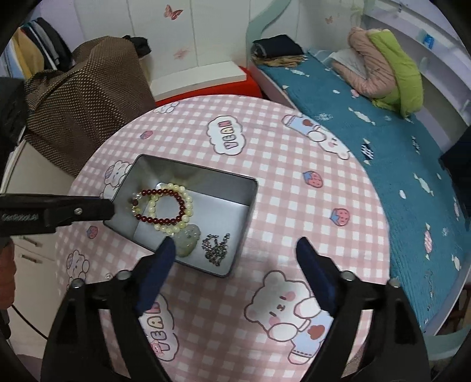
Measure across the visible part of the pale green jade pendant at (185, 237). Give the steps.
True size ≈ 2.7 cm
Endpoints: (180, 230), (193, 249)
Size in pixels = √((193 − 180)² + (249 − 230)²) = 23 px
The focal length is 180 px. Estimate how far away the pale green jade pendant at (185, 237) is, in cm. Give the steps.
Depth = focal length × true size / size in pixels = 180 × 2.7 / 23 = 21.1 cm
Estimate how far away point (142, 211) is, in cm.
21.8
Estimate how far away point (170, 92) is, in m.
0.947
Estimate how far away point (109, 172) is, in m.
0.267
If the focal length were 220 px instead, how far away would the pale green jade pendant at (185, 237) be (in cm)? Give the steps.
Depth = focal length × true size / size in pixels = 220 × 2.7 / 23 = 25.8 cm
